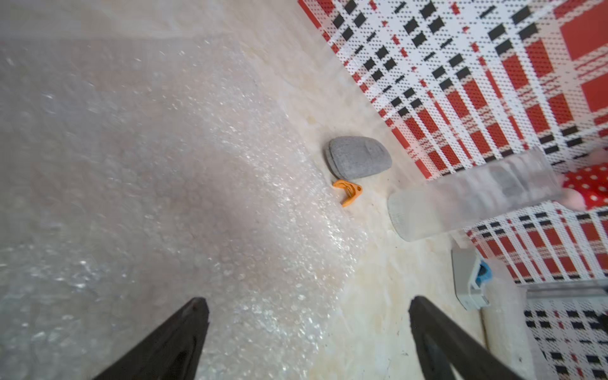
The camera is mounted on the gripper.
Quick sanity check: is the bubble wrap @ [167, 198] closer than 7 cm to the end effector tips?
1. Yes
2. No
2.

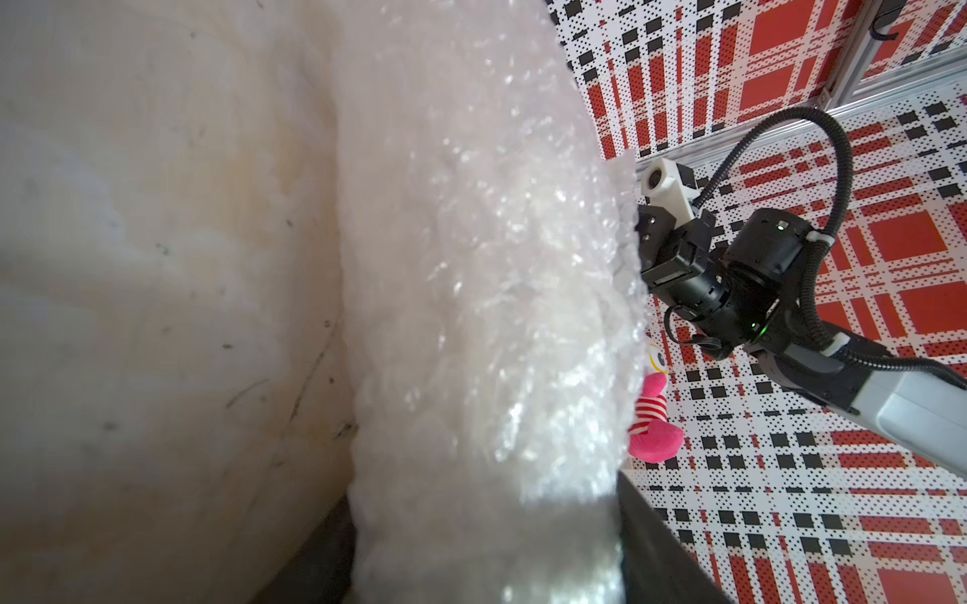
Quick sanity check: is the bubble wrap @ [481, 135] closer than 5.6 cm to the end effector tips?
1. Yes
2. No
2.

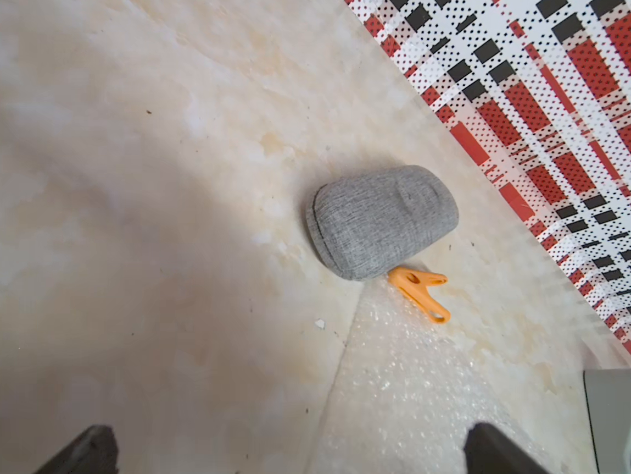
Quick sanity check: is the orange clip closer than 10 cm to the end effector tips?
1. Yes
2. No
2.

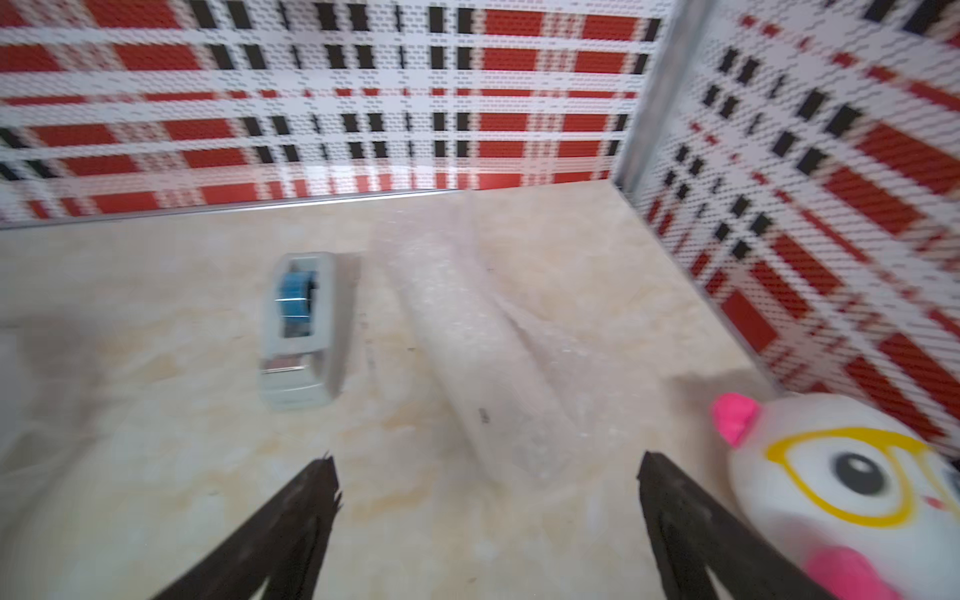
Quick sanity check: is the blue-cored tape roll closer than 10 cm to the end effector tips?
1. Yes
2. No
2.

